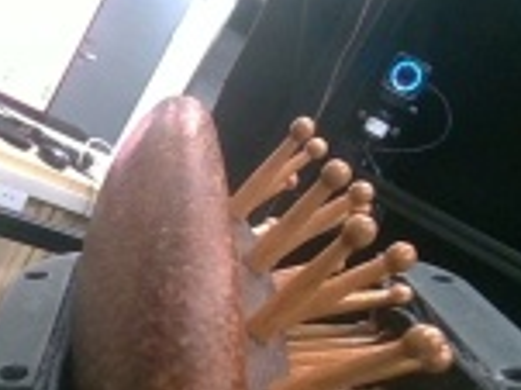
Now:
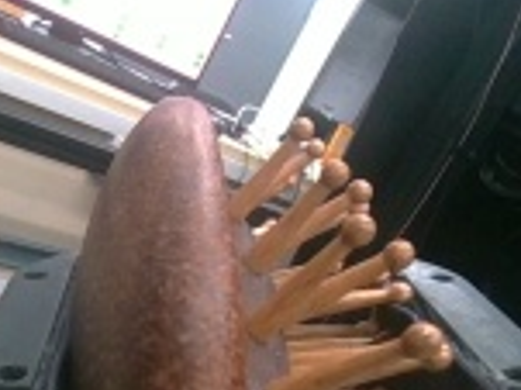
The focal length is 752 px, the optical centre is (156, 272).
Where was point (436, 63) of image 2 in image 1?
[262, 111]
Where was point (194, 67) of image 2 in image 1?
[42, 99]
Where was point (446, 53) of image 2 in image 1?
[271, 101]
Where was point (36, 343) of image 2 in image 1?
on the gripper
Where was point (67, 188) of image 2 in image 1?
out of view
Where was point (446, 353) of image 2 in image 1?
on the gripper
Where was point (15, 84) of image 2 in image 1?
out of view
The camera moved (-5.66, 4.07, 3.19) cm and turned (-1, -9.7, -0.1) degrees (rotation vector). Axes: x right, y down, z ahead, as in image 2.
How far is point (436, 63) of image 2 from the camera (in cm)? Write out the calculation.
Same point in image 1: (262, 111)
Lens distortion: small
Corrected for the turn = (262, 111) rotated by (1, 9.7, 0.1) degrees = (397, 91)
Shift in x = 397 - 436 = -39 px
Pixels from centre = 397 - 156 = 241 px
Depth = (focal length * move right - pixels from centre * move ahead) / shift = (752 * (-5.66) - 241 * 3.19) / (-39) = (-4256.32 - 768.79) / (-39) = -5025.11 / (-39) = 128.8 cm
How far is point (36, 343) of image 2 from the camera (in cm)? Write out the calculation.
Same point in image 1: it moves with the camera, so can't triangulate
Estimated depth ≈ 8.7 cm
